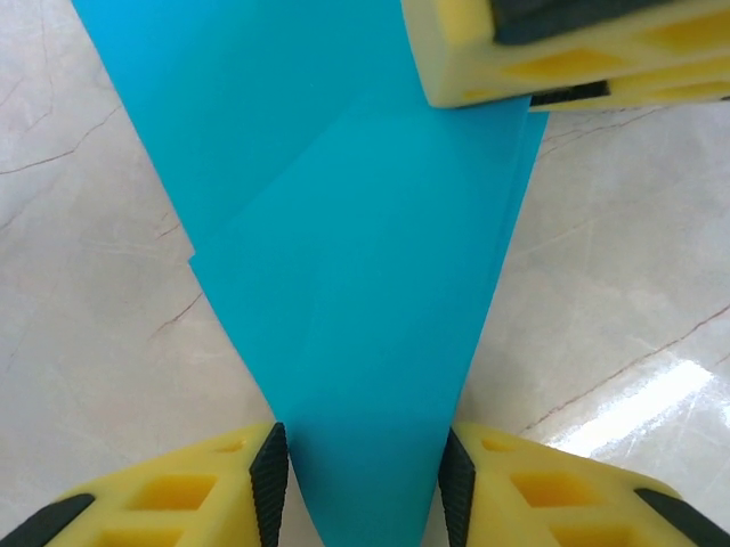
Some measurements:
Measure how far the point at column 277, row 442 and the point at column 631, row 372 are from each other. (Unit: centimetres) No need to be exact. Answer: 7 cm.
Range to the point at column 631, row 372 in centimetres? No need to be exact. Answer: 9 cm.
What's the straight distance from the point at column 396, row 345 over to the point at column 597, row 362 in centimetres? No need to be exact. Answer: 4 cm.
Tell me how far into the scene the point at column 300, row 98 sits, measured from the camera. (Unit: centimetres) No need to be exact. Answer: 10 cm.
